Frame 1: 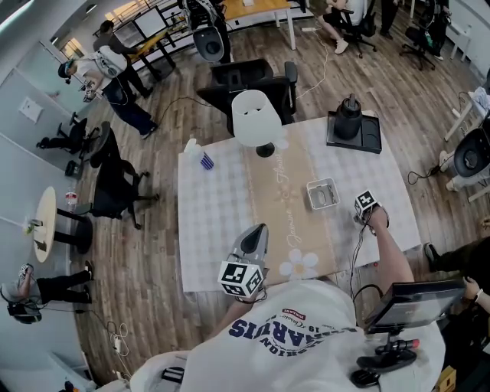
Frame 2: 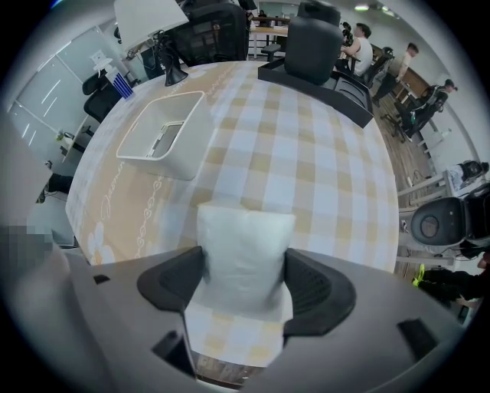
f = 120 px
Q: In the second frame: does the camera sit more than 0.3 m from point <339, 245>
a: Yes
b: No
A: b
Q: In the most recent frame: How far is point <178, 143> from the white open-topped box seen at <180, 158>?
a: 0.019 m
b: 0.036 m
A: a
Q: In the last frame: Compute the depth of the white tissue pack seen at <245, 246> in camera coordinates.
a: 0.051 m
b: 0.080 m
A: b
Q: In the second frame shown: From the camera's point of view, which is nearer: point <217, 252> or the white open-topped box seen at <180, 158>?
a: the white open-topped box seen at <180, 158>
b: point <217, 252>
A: b
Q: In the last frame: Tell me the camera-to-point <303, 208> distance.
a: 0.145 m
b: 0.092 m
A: a
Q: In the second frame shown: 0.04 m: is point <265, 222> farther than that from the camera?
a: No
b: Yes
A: b
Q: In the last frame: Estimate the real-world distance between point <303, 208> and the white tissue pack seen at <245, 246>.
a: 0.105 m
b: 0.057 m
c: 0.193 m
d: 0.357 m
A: a
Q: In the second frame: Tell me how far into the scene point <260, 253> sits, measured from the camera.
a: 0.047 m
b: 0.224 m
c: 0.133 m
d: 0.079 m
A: d
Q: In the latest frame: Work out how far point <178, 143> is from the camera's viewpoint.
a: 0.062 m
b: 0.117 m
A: b
